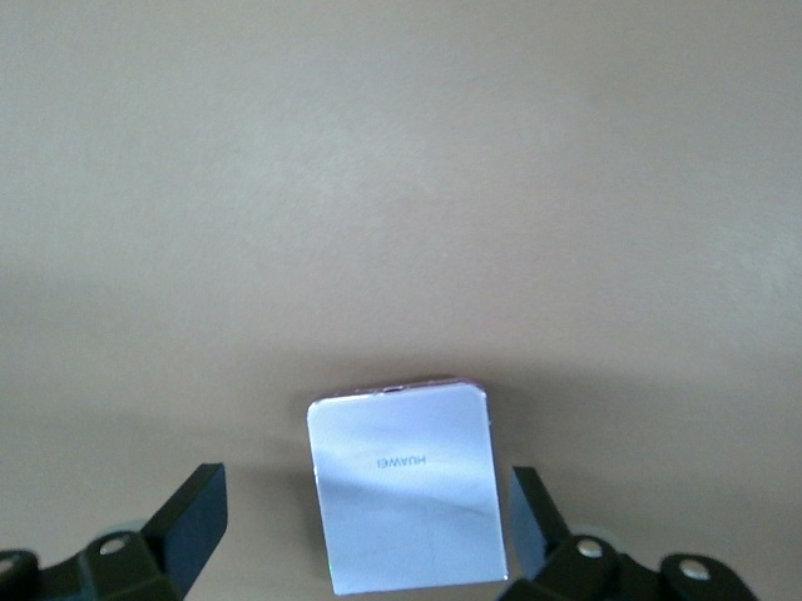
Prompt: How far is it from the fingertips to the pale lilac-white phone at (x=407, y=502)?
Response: 27 mm

